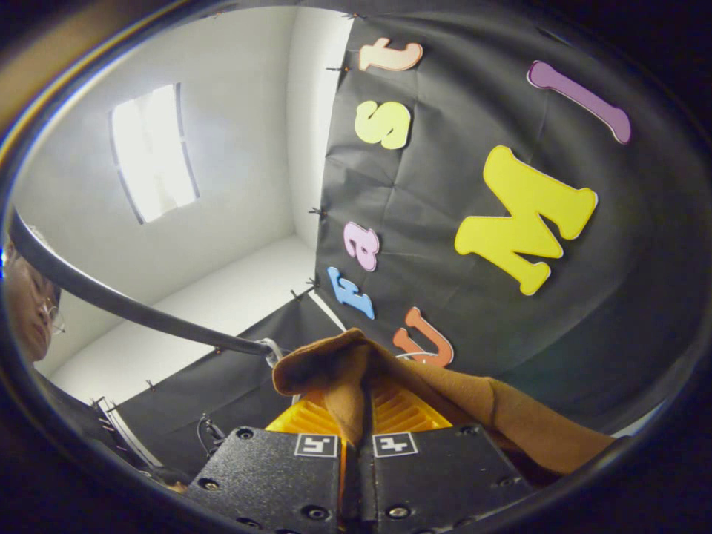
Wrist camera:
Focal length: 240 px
### Estimate the true distance between point (279, 167) and point (205, 210).
A: 1.7 ft
B: 2.7 ft
B

### What's nearer the camera in this picture, point (205, 210) or point (404, 330)?
A: point (404, 330)
B: point (205, 210)
A

### How far from the camera would you say point (535, 370) is?
A: 1.6 ft
B: 0.7 ft
A

### From this vantage point, how far off is point (225, 194)?
A: 3.4 ft
B: 5.8 ft
B

